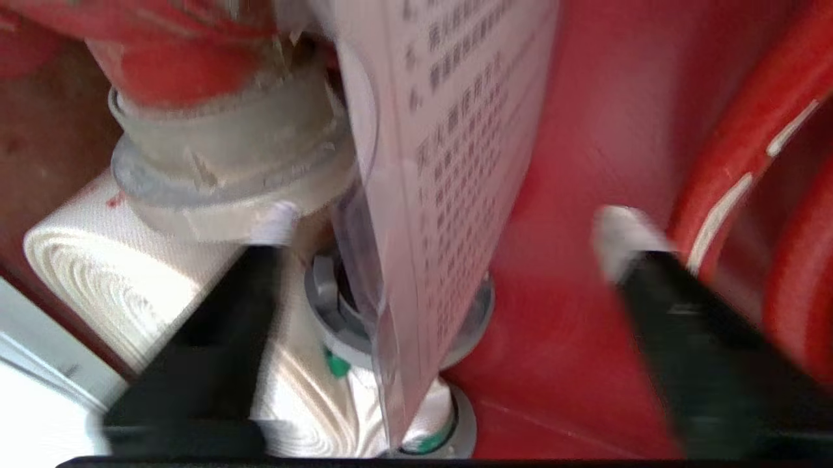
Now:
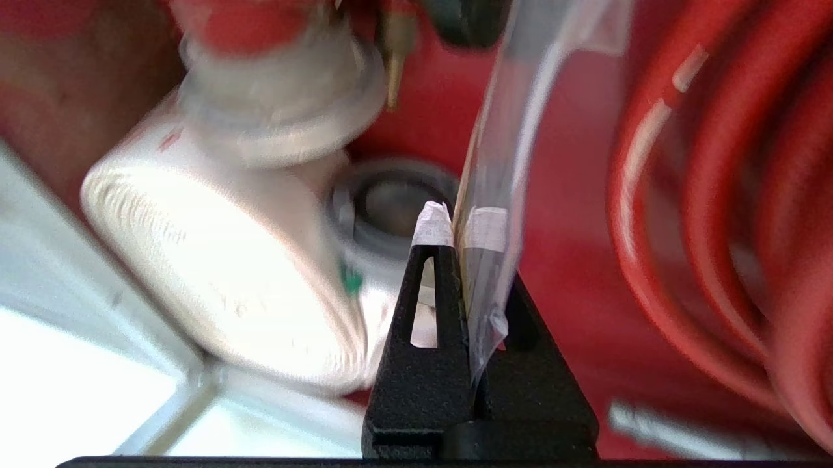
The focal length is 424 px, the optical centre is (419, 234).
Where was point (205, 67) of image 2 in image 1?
[130, 120]
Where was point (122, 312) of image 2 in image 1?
[83, 380]
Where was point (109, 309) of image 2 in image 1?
[67, 376]
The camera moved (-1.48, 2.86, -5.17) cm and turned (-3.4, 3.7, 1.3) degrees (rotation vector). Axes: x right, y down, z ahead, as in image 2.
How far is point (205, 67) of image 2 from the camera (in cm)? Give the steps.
Same point in image 1: (130, 120)
Lens distortion: small
Corrected for the turn = (130, 120) rotated by (3.4, -3.7, -1.3) degrees = (79, 94)
Parallax in x = 79 − 205 = -126 px
Pixels from centre = 79 − 419 = -340 px
Depth = (focal length × move right − pixels from centre × move ahead) / parallax = (424 × (-1.48) − (-340) × (-5.17)) / (-126) = (-627.52 − 1757.8) / (-126) = -2385.32 / (-126) = 18.9 cm
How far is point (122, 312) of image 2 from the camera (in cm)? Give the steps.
Same point in image 1: (83, 380)
Lens distortion: small
Corrected for the turn = (83, 380) rotated by (3.4, -3.7, -1.3) degrees = (47, 368)
Parallax in x = 47 − 122 = -75 px
Pixels from centre = 47 − 419 = -372 px
Depth = (focal length × move right − pixels from centre × move ahead) / parallax = (424 × (-1.48) − (-372) × (-5.17)) / (-75) = (-627.52 − 1923.24) / (-75) = -2550.76 / (-75) = 34.0 cm
